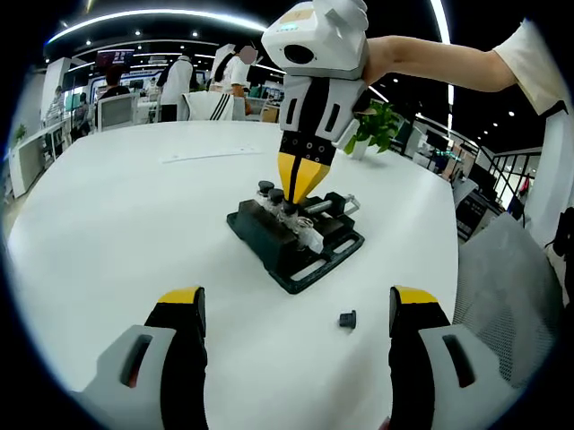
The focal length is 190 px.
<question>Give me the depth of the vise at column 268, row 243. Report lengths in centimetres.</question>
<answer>The distance from the camera to the vise at column 268, row 243 is 18 cm.</answer>
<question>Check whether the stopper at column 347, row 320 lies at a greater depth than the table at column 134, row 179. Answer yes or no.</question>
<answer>No</answer>
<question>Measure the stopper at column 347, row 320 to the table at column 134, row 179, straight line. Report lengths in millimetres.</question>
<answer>The vector from the stopper at column 347, row 320 to the table at column 134, row 179 has a length of 422 mm.</answer>
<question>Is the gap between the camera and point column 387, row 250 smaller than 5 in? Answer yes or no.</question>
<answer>No</answer>
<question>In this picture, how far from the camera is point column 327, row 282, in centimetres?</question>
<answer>Point column 327, row 282 has a depth from the camera of 19 cm.</answer>
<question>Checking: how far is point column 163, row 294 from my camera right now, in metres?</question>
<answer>In camera coordinates, point column 163, row 294 has a depth of 0.13 m.</answer>
